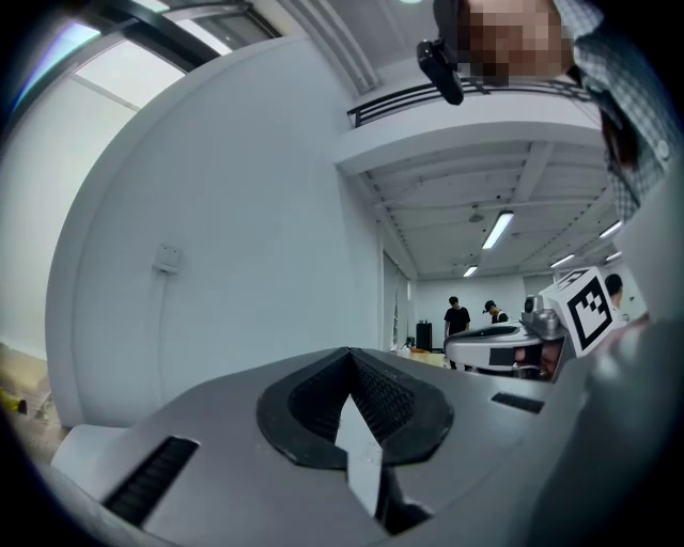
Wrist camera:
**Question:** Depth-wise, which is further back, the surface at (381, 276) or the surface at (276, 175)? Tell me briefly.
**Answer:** The surface at (381, 276), by depth.

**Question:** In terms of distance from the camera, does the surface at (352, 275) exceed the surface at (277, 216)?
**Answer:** yes

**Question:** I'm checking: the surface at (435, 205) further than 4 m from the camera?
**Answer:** no

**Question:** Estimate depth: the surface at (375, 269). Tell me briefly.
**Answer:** Its depth is about 1.99 m.

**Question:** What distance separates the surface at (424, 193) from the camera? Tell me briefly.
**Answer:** Somewhere near 1.83 m.

